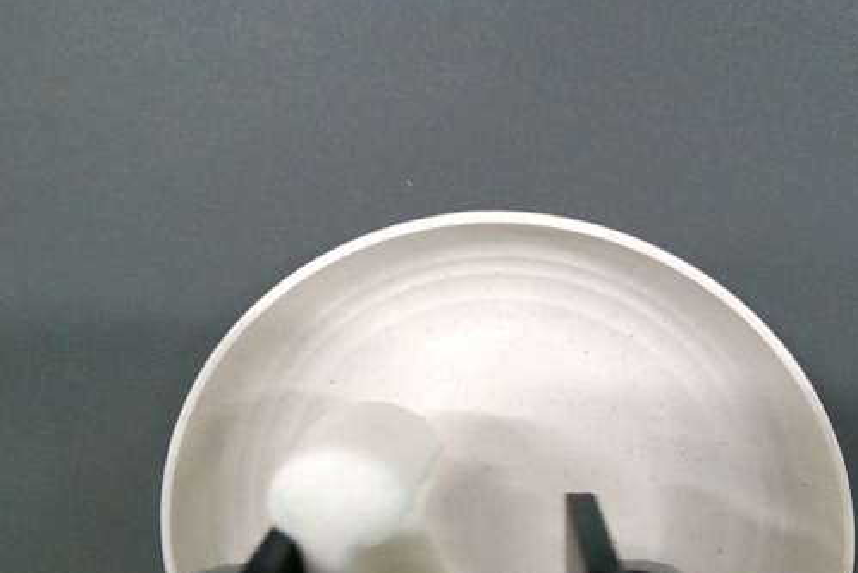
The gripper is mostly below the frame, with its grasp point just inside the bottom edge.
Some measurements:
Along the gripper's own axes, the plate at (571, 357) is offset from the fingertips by 4 centimeters to the right, 4 centimeters up and 4 centimeters forward.
